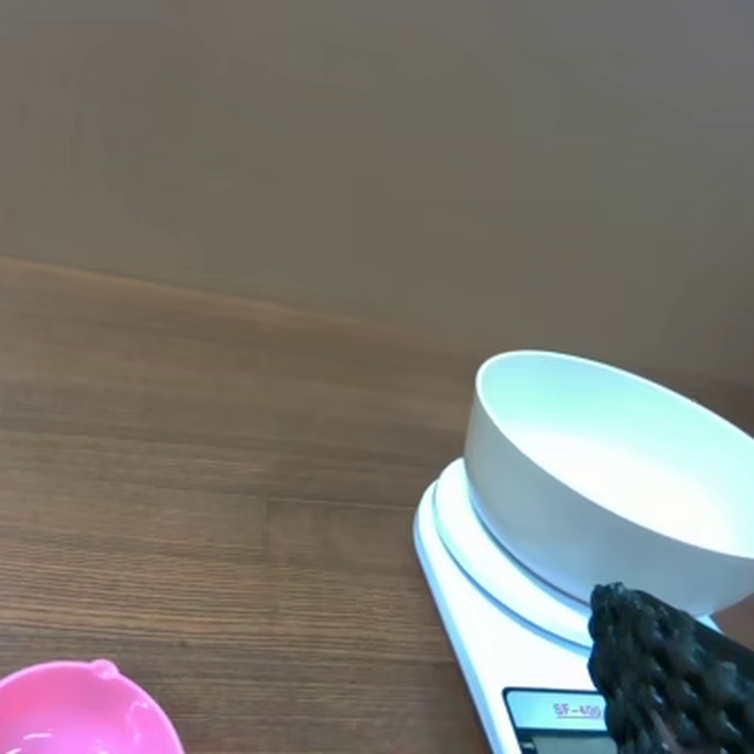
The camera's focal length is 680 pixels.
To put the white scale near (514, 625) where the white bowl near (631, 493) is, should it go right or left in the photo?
Right.

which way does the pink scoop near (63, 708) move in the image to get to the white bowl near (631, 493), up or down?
Up.

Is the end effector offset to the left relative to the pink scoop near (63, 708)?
No.

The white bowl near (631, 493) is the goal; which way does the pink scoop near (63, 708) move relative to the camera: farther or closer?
Farther.

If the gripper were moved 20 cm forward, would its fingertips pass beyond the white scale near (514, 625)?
Yes.

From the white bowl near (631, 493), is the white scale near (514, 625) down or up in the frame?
Down.

